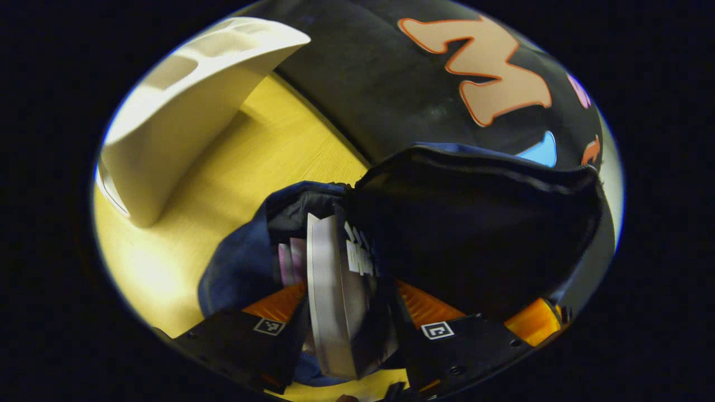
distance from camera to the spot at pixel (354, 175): 423 mm
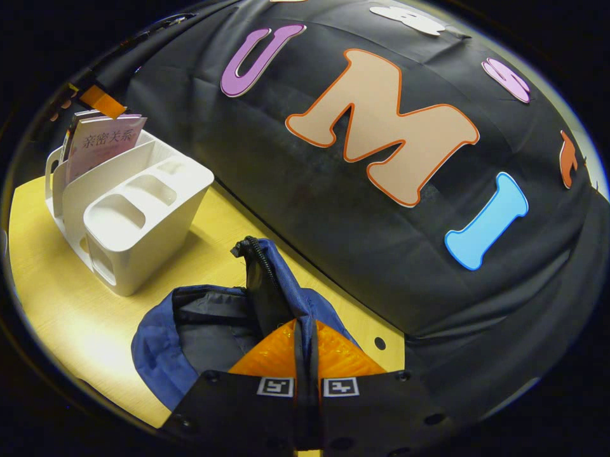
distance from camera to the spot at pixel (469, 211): 366 mm
